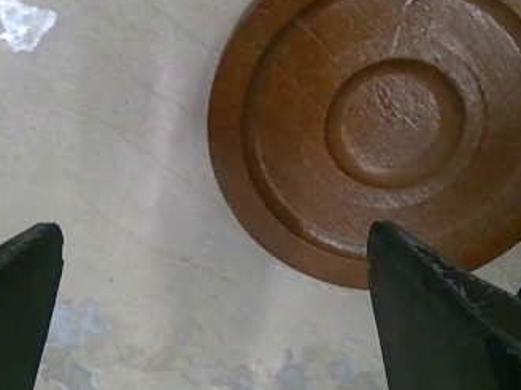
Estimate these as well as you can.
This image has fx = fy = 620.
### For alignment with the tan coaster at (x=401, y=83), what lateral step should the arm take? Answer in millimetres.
It's 53 millimetres right.

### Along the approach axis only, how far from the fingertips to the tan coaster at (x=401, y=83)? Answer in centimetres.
It's 5.1 centimetres.

